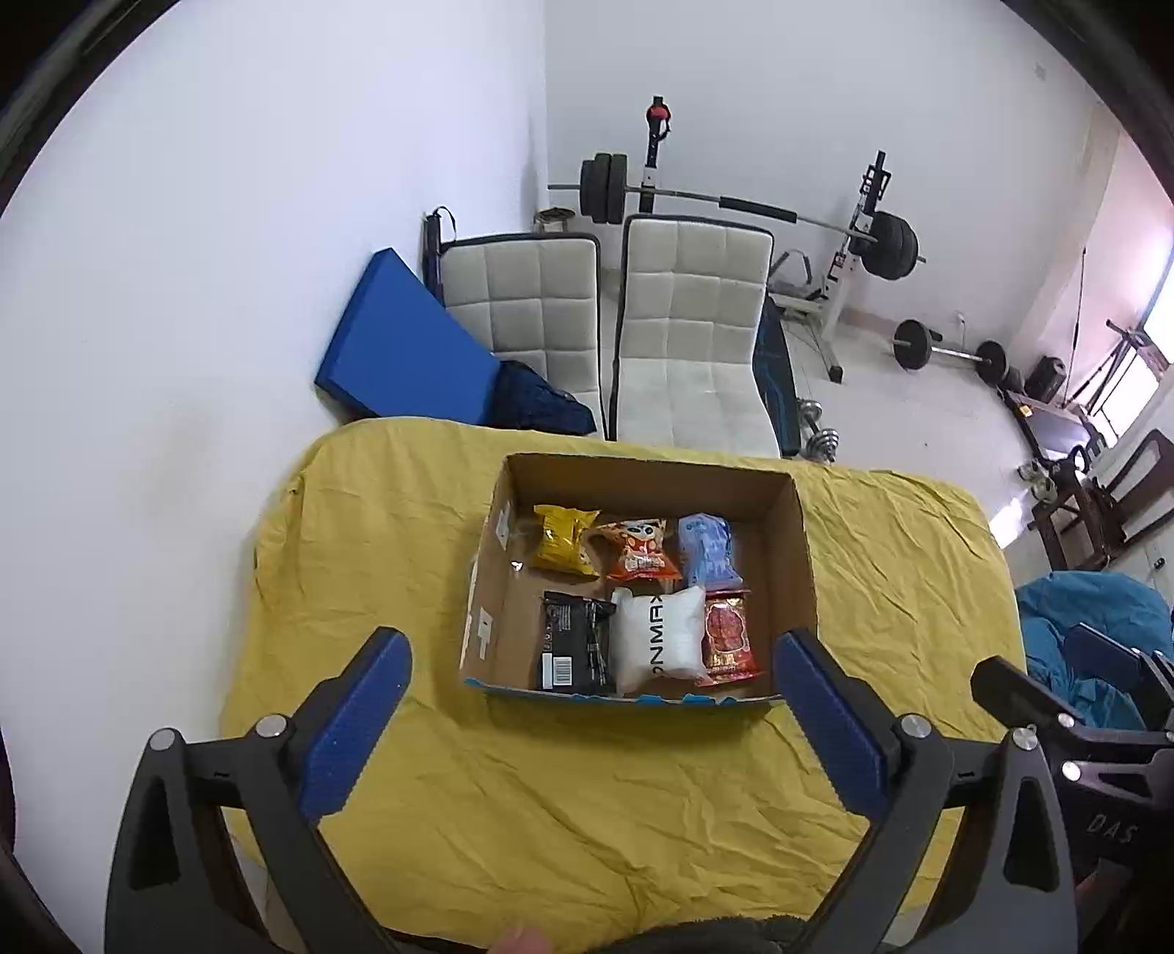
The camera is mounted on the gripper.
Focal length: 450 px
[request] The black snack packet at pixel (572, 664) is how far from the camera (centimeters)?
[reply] Depth: 44.0cm.
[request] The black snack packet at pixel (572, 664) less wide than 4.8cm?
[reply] No
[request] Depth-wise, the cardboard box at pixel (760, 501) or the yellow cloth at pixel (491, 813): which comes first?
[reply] It's the yellow cloth.
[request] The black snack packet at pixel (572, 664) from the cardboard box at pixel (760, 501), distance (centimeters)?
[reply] Somewhere around 28.8cm.
